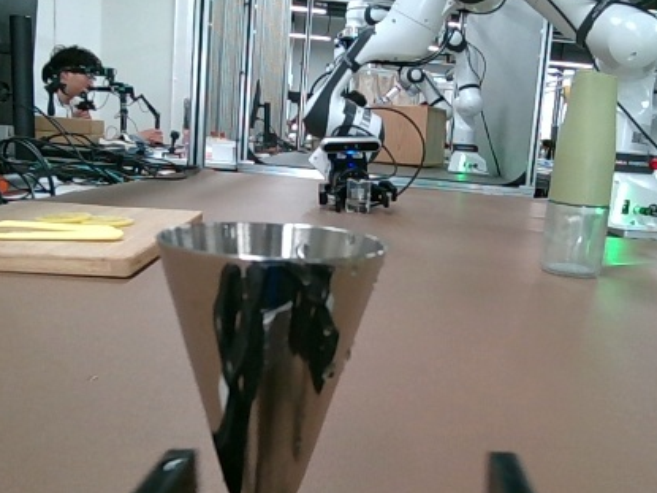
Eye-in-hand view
Do you have the jigger in sight? Answer yes or no. -> yes
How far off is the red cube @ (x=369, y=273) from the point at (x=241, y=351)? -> This image doesn't seem to have a red cube in it.
